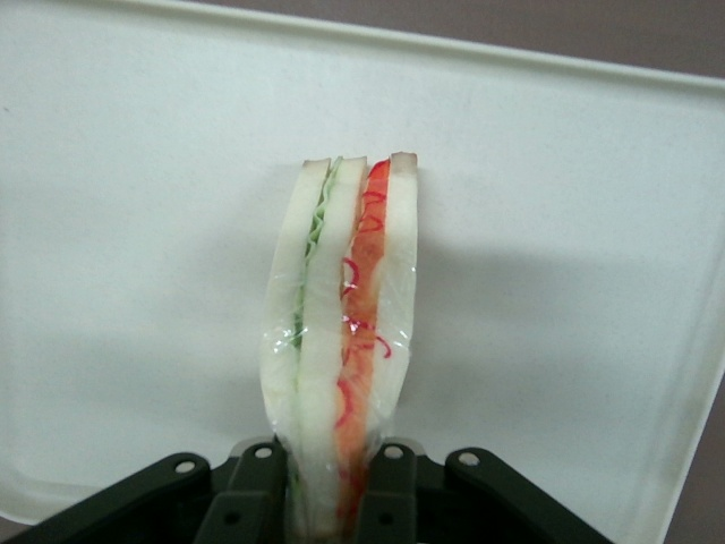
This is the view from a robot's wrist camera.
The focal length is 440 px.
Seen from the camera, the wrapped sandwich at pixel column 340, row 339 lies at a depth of 12.8cm.
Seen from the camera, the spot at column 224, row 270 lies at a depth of 21.5cm.
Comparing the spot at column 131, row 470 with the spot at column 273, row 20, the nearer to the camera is the spot at column 273, row 20.
